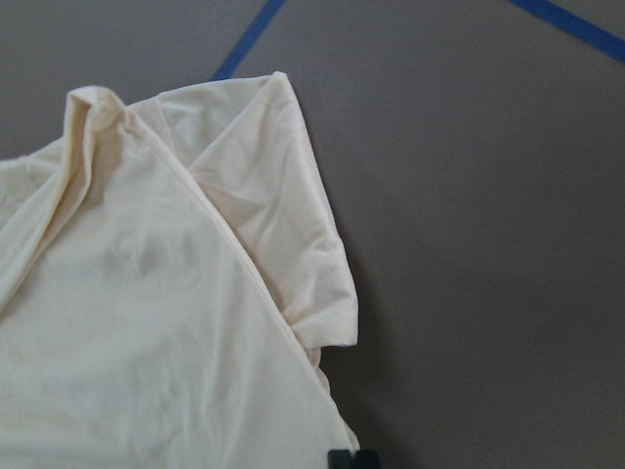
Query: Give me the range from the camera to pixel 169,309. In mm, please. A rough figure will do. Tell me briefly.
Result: About 250 mm from the camera.
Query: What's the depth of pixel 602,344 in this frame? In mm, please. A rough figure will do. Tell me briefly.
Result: 210 mm or so.
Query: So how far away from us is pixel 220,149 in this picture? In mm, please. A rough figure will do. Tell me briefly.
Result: About 259 mm from the camera.
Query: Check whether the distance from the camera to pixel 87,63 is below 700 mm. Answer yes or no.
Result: Yes.
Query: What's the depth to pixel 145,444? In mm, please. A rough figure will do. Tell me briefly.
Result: I'd estimate 245 mm.
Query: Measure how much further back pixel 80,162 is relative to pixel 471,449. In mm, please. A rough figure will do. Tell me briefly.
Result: Roughly 53 mm.
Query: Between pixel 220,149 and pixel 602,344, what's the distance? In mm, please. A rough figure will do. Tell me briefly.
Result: Approximately 219 mm.
